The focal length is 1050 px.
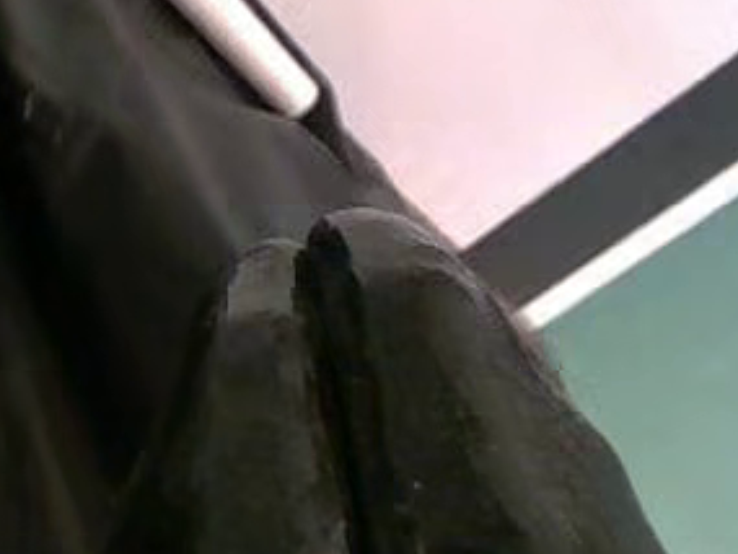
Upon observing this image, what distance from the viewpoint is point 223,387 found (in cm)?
6.8

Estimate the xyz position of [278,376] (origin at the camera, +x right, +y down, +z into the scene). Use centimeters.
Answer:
(-0.6, 0.6, 6.9)

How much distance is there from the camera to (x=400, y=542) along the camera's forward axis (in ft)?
0.203

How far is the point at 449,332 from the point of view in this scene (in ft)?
0.233

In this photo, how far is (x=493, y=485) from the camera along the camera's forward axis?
0.062 meters

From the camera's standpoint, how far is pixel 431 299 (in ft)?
0.242

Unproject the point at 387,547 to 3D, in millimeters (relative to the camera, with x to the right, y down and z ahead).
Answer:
(1, 15, 62)

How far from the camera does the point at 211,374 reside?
0.226 ft

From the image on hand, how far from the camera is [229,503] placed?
0.062 metres

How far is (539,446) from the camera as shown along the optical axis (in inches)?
2.55

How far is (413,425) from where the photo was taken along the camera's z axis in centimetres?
6.5

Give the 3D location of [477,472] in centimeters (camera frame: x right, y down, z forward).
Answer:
(0.6, 1.1, 6.2)
